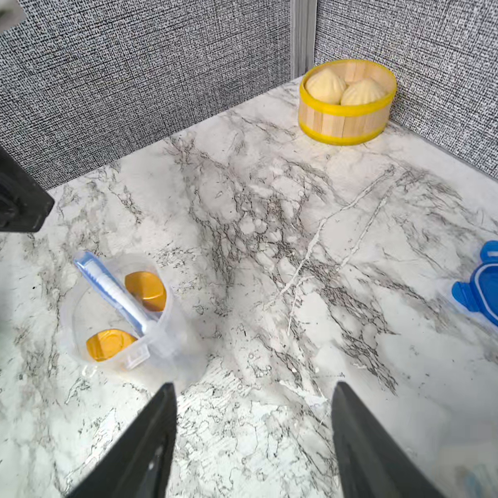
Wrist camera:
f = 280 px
Which direction, left or right, aligns the end effector with the toothbrush located at (x=89, y=265)?
Left.

Along the line the hand is pointing, how far ahead of the fingertips does the toothbrush located at (x=89, y=265) lie in inches?
The toothbrush located at (x=89, y=265) is 4.3 in ahead.

